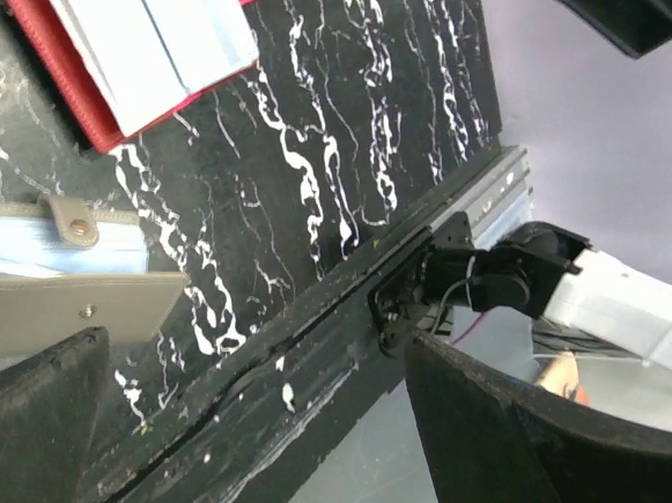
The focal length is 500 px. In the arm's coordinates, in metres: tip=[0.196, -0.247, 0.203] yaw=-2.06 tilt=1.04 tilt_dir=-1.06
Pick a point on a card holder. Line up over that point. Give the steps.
Card holder: at (28, 312)
Going straight down, the gripper lands at: (77, 303)
Offset right in the image ≈ -0.021 m
Offset up in the image ≈ -0.003 m
Image right, in the arm's axes = (cos(yaw), sin(yaw)) = (cos(-2.06), sin(-2.06)) = (-0.470, -0.883)
Image up, in the arm's axes = (-sin(yaw), cos(yaw)) = (0.883, -0.470)
Move = offset right × image right + offset up × image up = -0.021 × (-0.470, -0.883) + (-0.003) × (0.883, -0.470) = (0.007, 0.020) m
Target = tip + move = (0.196, -0.247) + (0.007, 0.020) = (0.203, -0.227) m
Distance to move = √(0.007² + 0.020²) = 0.021 m
Lined up already (within 0.02 m)? 0.021 ≥ 0.02, so no
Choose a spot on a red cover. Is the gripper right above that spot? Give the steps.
Red cover: at (96, 121)
Going straight down, the gripper lands at: (77, 303)
Offset right in the image ≈ 0.029 m
Offset up in the image ≈ 0.101 m
Image right, in the arm's axes = (cos(yaw), sin(yaw)) = (cos(-2.06), sin(-2.06)) = (-0.470, -0.883)
Image up, in the arm's axes = (-sin(yaw), cos(yaw)) = (0.883, -0.470)
Move = offset right × image right + offset up × image up = 0.029 × (-0.470, -0.883) + 0.101 × (0.883, -0.470) = (0.076, -0.073) m
Target = tip + move = (0.196, -0.247) + (0.076, -0.073) = (0.272, -0.320) m
Distance to move = √(0.076² + (-0.073)²) = 0.105 m
Lined up (within 0.02 m)? 0.105 ≥ 0.02, so no
